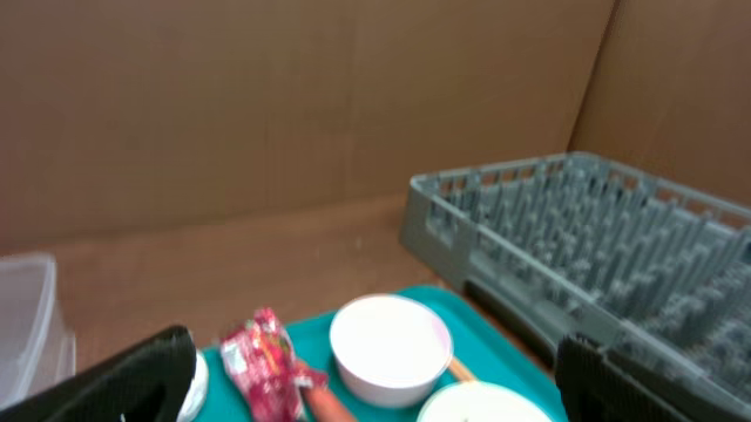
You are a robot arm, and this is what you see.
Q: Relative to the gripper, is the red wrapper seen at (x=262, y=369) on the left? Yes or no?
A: Yes
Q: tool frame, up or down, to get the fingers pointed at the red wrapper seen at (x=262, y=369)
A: Down
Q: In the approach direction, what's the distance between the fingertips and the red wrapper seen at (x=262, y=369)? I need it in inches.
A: 7.2 in
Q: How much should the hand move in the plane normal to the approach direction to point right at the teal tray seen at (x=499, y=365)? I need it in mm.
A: 135 mm right, 263 mm down
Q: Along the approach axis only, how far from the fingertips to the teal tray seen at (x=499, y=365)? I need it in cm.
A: 23.0 cm
